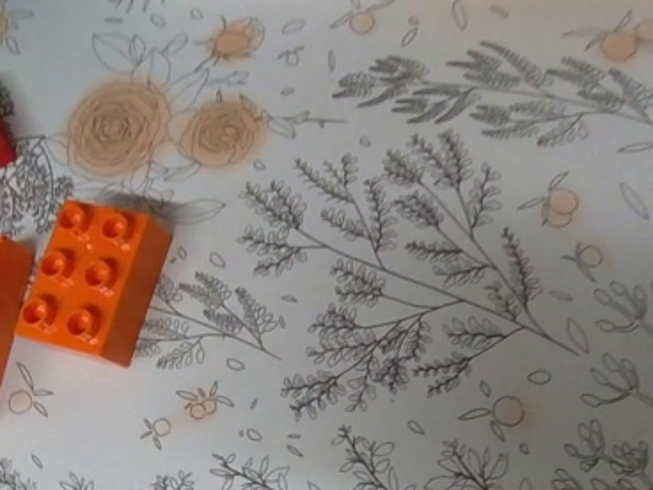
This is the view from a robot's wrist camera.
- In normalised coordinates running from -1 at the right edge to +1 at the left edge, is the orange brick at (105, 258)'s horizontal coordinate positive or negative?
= positive
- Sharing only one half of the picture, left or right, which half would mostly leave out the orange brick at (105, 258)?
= right
